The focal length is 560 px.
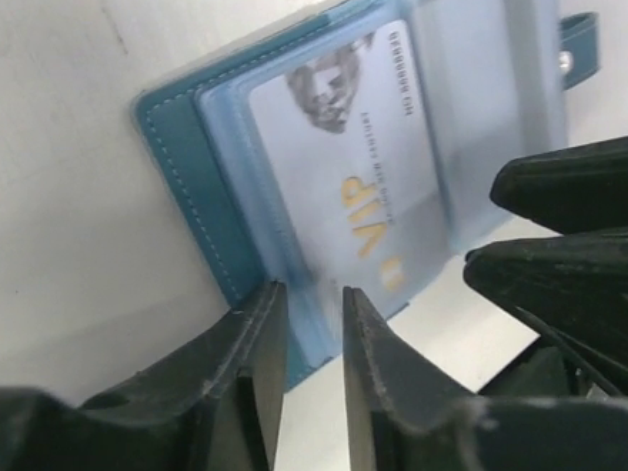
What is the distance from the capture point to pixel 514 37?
190 mm

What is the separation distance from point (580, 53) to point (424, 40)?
0.272 ft

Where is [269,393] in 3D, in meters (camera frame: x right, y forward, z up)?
(-0.010, 0.131, -0.037)

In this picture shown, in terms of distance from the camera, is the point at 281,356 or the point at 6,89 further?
the point at 281,356

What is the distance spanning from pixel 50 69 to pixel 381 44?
0.09 metres

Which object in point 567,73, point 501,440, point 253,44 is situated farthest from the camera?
point 567,73

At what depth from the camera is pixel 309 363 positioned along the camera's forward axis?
0.605ft

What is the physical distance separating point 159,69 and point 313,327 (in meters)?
0.09

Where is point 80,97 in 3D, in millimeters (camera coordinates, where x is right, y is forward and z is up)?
(-53, 128, 31)

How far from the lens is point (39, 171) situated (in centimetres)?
12.7

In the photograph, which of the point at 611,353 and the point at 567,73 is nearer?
the point at 611,353

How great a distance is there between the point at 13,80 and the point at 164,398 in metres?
0.08

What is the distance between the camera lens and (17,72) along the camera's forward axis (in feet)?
0.39

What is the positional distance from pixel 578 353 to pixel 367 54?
9.7cm

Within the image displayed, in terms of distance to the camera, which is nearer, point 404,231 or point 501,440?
point 501,440

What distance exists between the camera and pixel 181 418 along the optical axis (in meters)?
0.06

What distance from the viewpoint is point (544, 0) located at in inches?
7.71

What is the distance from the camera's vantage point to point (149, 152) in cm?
14.0

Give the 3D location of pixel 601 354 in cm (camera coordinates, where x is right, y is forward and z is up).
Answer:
(7.2, 13.7, -3.0)

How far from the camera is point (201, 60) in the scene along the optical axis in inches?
5.59

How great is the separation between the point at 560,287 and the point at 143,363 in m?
0.11

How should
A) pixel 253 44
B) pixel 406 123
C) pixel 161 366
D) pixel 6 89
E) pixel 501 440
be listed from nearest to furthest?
pixel 501 440 → pixel 161 366 → pixel 6 89 → pixel 253 44 → pixel 406 123

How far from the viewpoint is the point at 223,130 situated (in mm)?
143
